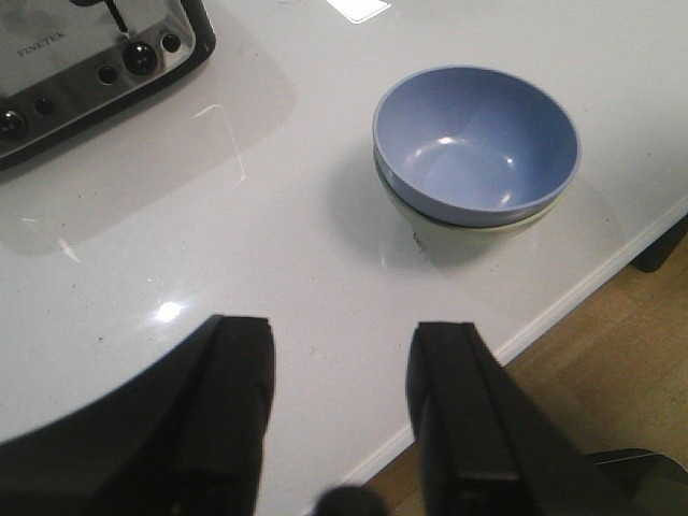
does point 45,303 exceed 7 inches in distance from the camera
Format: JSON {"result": true}
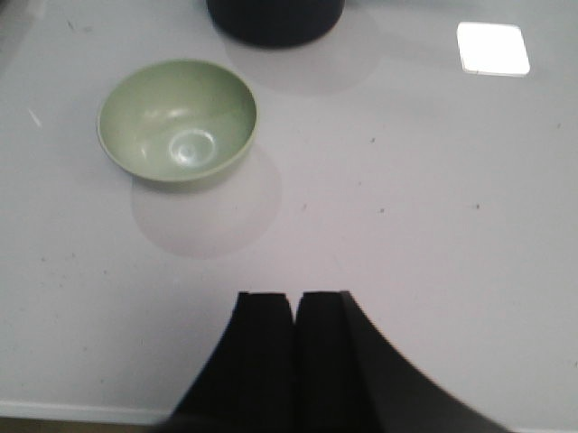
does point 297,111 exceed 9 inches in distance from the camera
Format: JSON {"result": true}
